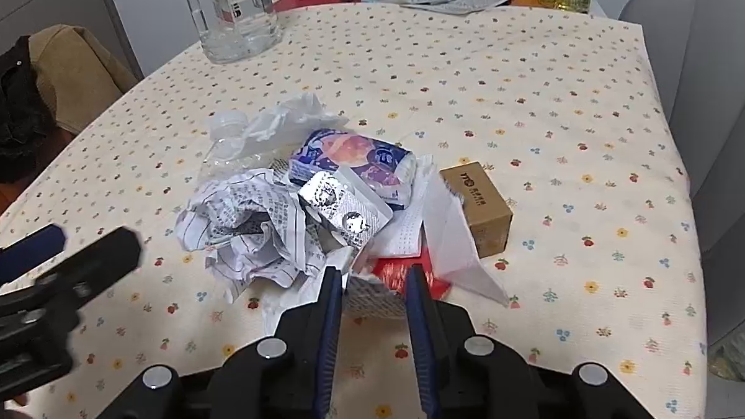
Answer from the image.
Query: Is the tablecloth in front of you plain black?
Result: No, it's cream with small colorful prints.
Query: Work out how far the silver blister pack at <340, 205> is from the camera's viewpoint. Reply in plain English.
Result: The depth of the silver blister pack at <340, 205> is 0.179 meters.
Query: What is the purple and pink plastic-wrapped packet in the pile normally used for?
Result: Holding pocket tissues
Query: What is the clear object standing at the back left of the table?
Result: A glass container
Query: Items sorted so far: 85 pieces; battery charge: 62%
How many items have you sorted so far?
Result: I have sorted 85 pieces so far.
